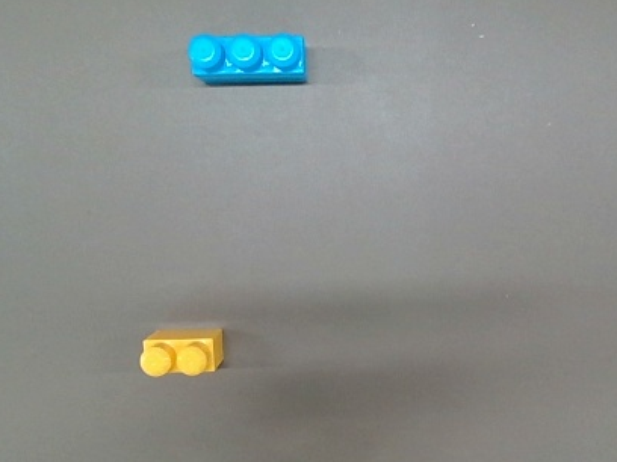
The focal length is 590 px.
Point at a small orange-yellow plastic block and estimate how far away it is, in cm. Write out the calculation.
Location: (189, 354)
Opposite edges: (142, 354), (222, 351)
Size in pixels = sqrt((222 - 142)^2 + (354 - 351)^2) = 80 px
True size ≈ 6.8 cm
Distance = focal length * true size / size in pixels = 590 * 6.8 / 80 = 50.1 cm
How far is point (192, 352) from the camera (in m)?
0.51
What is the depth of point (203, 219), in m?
0.55
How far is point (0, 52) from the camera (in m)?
0.52
